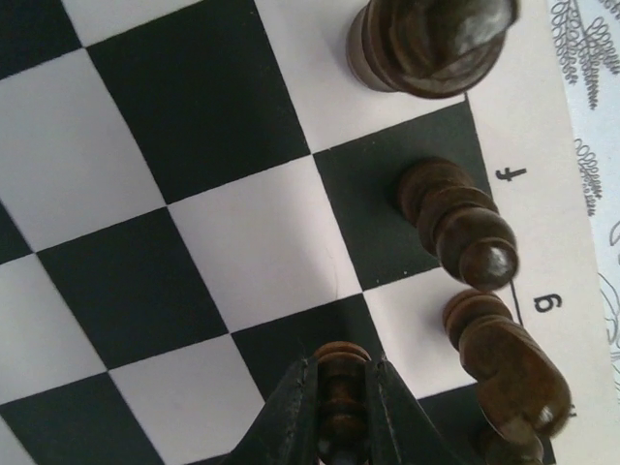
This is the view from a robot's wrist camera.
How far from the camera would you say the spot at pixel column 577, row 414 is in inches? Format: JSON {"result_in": 4.6}
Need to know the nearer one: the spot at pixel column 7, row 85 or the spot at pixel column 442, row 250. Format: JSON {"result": "spot at pixel column 442, row 250"}
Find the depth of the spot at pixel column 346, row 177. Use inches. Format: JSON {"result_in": 3.9}
